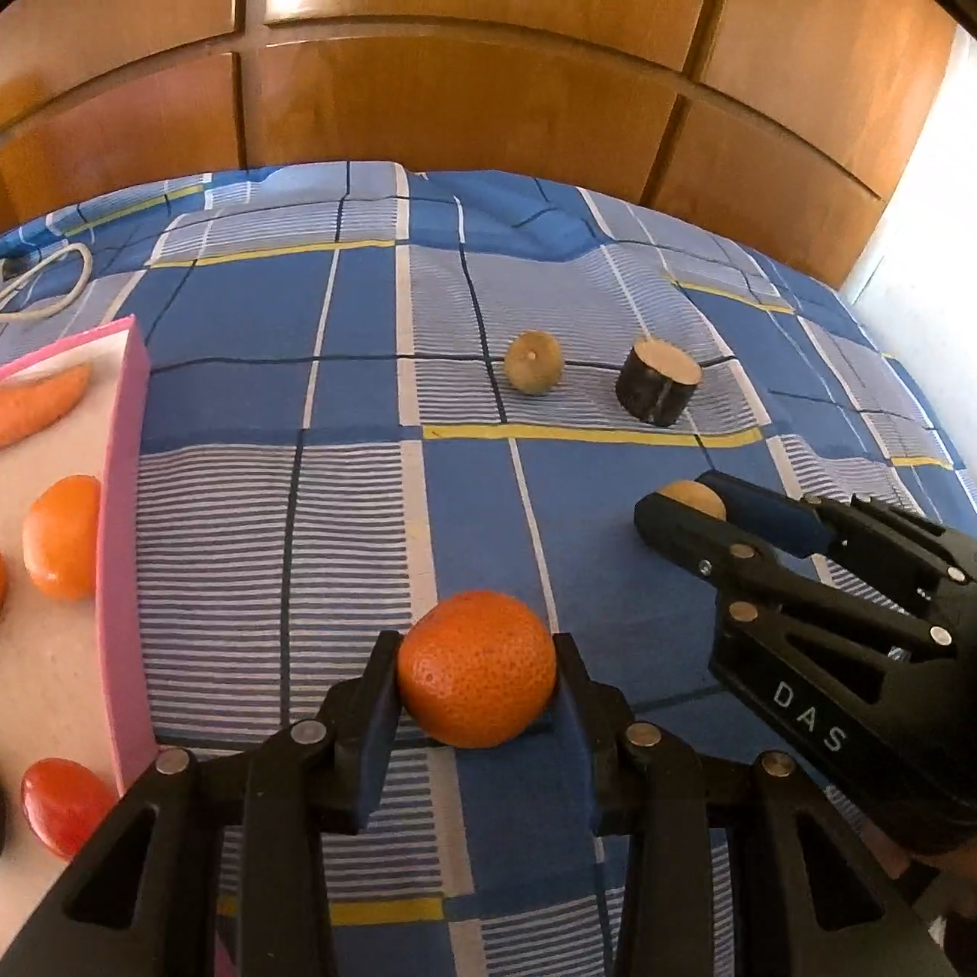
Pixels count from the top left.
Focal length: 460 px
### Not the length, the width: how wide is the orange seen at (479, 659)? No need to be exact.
4 centimetres

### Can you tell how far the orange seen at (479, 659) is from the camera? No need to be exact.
9 centimetres

